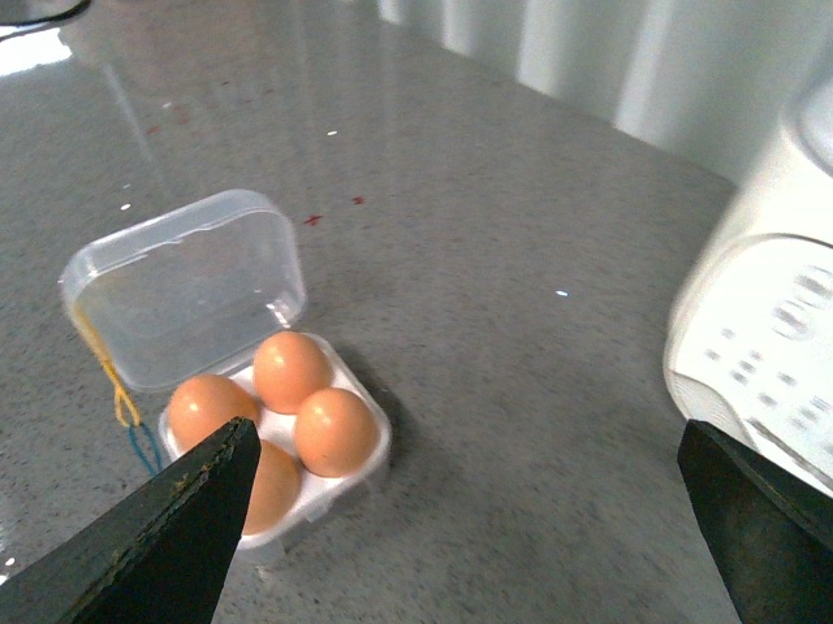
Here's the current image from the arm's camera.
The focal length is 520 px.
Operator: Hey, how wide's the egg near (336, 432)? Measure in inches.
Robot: 1.6 inches.
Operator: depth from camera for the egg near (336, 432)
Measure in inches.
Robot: 9.7 inches.
